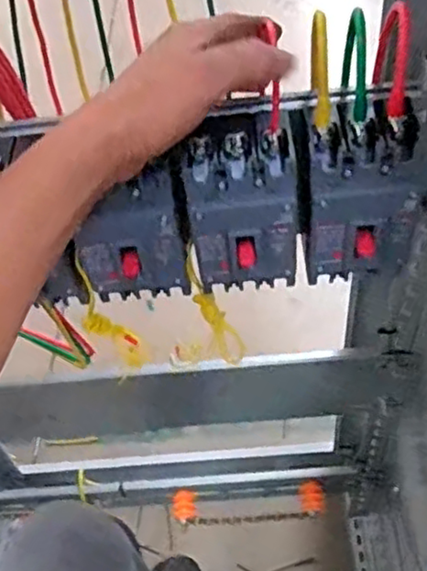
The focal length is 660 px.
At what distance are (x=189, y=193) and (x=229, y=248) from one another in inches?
2.10

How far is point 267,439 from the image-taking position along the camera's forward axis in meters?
1.351

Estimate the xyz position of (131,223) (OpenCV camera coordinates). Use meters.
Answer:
(-0.057, -0.043, 0.465)

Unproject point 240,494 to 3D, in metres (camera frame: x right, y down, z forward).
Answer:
(0.042, 0.323, 1.010)

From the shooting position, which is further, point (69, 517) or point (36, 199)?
point (69, 517)

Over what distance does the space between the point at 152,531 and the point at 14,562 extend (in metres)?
0.740

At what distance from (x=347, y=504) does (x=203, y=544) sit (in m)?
0.274

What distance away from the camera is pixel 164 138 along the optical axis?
38.7 centimetres

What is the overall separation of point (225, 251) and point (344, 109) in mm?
128

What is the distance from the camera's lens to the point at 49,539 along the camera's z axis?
20.19 inches

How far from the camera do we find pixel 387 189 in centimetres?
45.0

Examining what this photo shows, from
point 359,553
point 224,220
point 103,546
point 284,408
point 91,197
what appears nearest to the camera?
point 91,197

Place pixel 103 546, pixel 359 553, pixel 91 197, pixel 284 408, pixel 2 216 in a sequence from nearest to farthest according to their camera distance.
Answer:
1. pixel 2 216
2. pixel 91 197
3. pixel 103 546
4. pixel 284 408
5. pixel 359 553

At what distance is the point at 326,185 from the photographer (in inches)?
17.73

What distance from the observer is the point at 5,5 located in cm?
49.8

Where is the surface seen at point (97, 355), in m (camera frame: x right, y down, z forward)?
(-0.141, 0.086, 0.807)

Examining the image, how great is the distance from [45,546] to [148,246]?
0.251 metres

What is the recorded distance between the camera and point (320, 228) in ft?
1.549

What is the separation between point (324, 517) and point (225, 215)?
866 millimetres

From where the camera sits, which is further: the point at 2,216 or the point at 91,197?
the point at 91,197

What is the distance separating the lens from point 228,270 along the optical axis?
19.71 inches

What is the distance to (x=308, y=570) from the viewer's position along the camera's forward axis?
45.22 inches

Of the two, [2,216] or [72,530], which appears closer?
[2,216]
